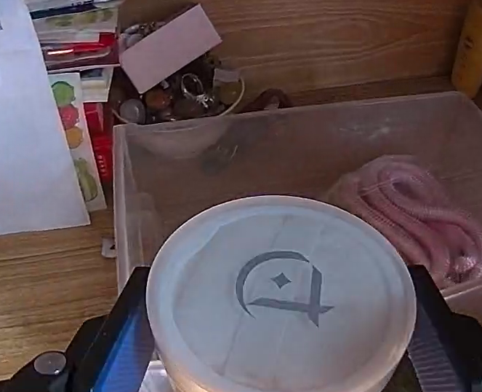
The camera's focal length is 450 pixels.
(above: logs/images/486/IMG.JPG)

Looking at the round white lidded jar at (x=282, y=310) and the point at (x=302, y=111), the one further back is the point at (x=302, y=111).
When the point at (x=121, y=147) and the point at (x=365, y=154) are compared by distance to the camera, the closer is the point at (x=121, y=147).
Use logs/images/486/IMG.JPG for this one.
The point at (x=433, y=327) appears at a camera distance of 8.6cm.
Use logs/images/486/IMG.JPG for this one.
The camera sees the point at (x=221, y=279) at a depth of 10.3cm.
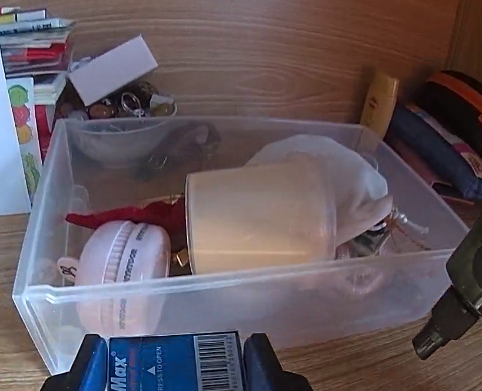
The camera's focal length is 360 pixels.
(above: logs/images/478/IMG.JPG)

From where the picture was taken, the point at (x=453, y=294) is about 13.0cm away.
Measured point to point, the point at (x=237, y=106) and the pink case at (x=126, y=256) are 30.4cm apart.
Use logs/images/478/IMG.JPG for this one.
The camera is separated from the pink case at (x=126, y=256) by 15.0cm.
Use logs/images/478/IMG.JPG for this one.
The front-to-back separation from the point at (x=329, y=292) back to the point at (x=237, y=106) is 25.4cm.
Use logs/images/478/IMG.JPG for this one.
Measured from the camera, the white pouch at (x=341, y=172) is 22.2cm away.
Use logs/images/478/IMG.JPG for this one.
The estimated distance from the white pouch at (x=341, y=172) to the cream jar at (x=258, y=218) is 8.8cm.
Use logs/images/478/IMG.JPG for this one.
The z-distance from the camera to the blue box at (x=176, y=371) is 10.5cm.
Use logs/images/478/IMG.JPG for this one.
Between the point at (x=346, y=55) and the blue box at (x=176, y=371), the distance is 42.8cm.
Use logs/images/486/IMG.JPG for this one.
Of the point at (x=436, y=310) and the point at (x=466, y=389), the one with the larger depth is the point at (x=436, y=310).
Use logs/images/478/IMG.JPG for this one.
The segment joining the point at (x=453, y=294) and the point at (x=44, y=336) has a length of 17.4cm.
